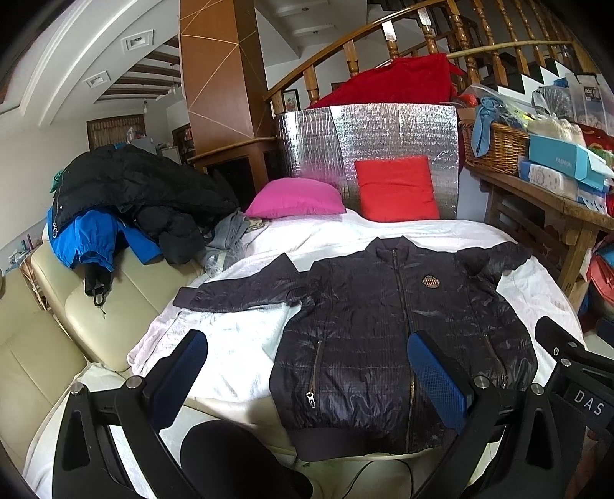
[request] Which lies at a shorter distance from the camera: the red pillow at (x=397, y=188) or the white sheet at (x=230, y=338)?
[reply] white sheet
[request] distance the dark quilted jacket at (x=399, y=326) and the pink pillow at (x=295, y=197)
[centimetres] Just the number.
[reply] 65.7
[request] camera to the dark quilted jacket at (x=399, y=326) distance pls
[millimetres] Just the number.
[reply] 458
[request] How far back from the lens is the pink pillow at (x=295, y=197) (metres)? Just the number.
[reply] 0.927
